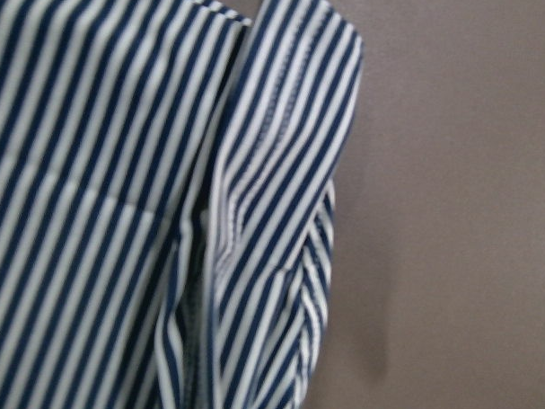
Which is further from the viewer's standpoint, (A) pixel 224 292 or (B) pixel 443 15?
(B) pixel 443 15

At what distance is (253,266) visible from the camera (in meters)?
0.143

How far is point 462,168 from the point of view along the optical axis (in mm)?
182

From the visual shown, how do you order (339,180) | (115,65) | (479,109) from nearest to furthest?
(115,65)
(339,180)
(479,109)

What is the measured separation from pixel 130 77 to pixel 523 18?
182 millimetres

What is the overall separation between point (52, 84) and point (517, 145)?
0.630 ft

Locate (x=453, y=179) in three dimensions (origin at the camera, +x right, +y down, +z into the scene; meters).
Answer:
(0.079, -0.011, 0.180)

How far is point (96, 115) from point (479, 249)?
6.44 inches

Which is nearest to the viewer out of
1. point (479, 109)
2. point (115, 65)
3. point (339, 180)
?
point (115, 65)

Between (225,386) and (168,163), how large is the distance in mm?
76

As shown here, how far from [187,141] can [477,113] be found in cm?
13.1

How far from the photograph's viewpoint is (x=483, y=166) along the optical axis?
18.6 cm

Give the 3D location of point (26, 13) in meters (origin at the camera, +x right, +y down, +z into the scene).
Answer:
(-0.071, -0.055, 0.118)

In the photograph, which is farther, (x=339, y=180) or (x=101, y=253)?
(x=339, y=180)

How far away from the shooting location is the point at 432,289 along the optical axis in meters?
0.176

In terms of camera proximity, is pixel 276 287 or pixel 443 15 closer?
pixel 276 287

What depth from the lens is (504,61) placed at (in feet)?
0.626

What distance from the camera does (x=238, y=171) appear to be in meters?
0.135

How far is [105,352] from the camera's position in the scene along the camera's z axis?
12.9 cm

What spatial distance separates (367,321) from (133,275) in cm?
9.2

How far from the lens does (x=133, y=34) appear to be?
129 mm

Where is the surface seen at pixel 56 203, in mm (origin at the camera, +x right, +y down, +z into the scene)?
(-65, 0, 125)

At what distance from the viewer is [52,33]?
121mm
